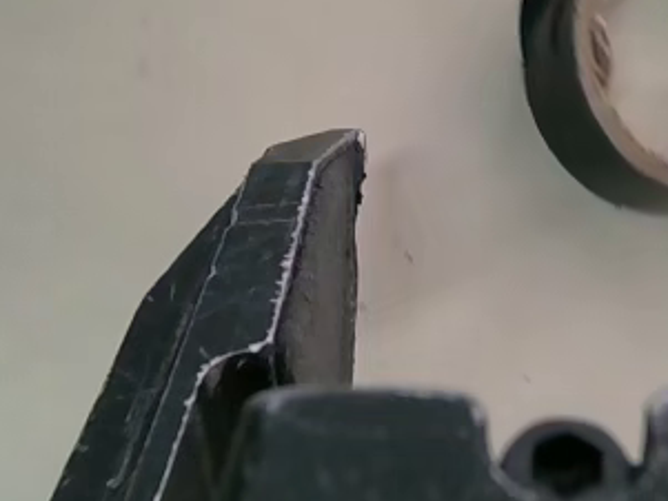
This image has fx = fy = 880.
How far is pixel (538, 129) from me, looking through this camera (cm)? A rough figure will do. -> 13
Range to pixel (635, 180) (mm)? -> 117
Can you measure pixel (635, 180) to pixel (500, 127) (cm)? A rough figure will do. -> 2
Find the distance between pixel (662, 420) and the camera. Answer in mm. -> 62
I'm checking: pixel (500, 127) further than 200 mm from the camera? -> no
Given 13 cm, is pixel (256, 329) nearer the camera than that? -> yes
